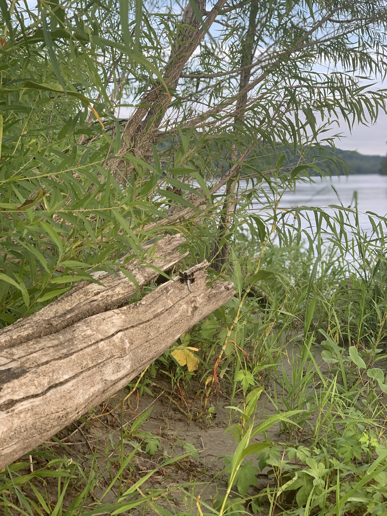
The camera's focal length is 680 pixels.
What's farther from the viewpoint: the green leaf at (52,294) or the dry stick at (125,397)? Answer in JSON.
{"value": "dry stick"}
i need the depth for the vine stem at (233,324)
Report lengths in metres. Answer in JSON.
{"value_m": 1.59}
I'd like to know the distance between the green leaf at (52,294) and the vine stem at (233,324). Report lengths in metres. Answer in JSON.
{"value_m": 0.51}
Can you tell if the spot at pixel (31,415) is more than 0.48 meters away from the camera? Answer in JSON.
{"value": true}
how about the spot at pixel (94,436), is it farther than 4 meters from the camera
Answer in JSON.
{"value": false}
If I'm looking through this camera, how far away is the spot at pixel (289,70)? Report lengths in metres. Answer in JSON.
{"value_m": 1.74}
For the log: distance between the dry stick at (125,397) and the spot at pixel (43,346)? Report lengths in metres. Answer in JSON.
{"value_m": 0.31}
what depth is the spot at pixel (43,346) at
Report lengths in metres. Answer in JSON.
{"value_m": 1.17}
